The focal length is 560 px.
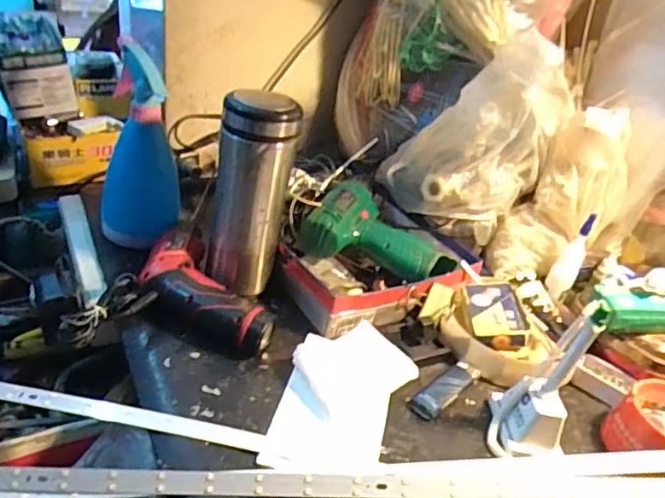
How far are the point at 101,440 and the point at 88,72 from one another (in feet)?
1.560

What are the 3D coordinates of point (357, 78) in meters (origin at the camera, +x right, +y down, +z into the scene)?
(0.033, -0.231, 0.757)

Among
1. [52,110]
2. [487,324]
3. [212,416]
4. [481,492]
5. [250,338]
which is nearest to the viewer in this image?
[481,492]

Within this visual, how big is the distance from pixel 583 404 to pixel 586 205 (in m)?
0.201

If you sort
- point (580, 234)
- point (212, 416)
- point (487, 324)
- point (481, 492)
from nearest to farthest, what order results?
point (481, 492) < point (212, 416) < point (487, 324) < point (580, 234)

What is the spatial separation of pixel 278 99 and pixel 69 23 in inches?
87.88

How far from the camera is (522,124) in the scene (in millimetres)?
578

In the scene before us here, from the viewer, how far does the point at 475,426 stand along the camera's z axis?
47.2 cm

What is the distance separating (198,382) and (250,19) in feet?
1.481

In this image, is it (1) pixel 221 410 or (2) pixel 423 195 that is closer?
(1) pixel 221 410

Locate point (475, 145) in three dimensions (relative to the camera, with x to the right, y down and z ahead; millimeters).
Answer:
(149, -109, 595)

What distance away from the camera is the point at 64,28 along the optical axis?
2279mm

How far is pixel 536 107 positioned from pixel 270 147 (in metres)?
0.274

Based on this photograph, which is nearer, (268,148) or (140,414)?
(140,414)

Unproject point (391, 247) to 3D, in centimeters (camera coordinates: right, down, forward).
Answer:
(5.9, -0.1, 57.1)

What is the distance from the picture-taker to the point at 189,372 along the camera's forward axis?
47.4 centimetres

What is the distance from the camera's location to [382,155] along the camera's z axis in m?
0.741

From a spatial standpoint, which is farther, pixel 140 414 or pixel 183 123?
pixel 183 123

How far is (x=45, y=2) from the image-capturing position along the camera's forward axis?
2.362 meters

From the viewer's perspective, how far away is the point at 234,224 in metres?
0.529

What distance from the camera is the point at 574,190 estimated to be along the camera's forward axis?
595mm

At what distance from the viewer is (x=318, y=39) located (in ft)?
2.510

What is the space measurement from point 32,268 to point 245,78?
0.377 m
